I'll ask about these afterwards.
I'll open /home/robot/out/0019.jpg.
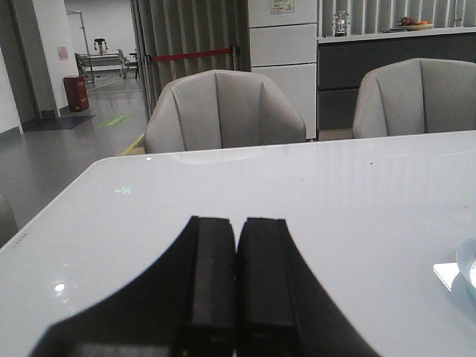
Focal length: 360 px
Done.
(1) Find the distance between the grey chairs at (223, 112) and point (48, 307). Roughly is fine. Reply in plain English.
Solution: They're about 34 inches apart.
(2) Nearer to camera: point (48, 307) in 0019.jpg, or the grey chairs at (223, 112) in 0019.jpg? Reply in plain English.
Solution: Point (48, 307) in 0019.jpg is the nearer one.
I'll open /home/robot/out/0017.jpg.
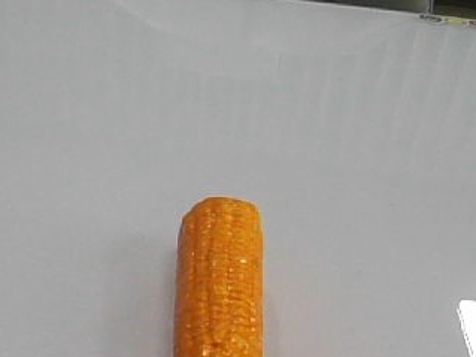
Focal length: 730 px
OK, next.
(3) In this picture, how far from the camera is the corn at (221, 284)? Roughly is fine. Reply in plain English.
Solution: The corn at (221, 284) sits about 13 inches away.
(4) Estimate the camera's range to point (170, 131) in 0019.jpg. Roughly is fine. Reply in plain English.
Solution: About 43 inches from the camera.
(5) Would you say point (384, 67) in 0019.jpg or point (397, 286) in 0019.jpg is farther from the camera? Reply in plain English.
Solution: Point (384, 67) in 0019.jpg is the farther one.
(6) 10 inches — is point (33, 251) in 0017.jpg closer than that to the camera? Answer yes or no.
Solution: no
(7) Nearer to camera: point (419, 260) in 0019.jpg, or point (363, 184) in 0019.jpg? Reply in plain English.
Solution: The nearer one is point (419, 260) in 0019.jpg.
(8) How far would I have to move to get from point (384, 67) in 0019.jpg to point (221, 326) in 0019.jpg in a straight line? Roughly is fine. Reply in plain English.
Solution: About 46 inches apart.
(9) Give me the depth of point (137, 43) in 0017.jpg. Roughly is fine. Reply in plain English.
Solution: I'd say 27 inches.
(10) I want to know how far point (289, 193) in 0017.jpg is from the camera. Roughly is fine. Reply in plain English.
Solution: About 19 inches from the camera.
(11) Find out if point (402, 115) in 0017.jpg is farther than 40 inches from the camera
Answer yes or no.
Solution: no
